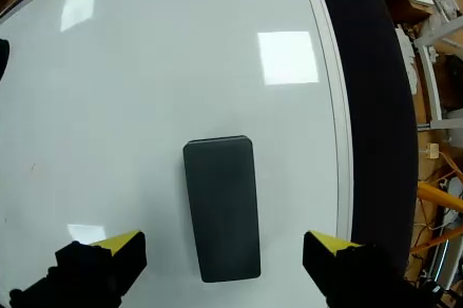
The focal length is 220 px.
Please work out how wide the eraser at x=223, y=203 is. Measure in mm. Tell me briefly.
Width-wise, the eraser at x=223, y=203 comes in at 46 mm.
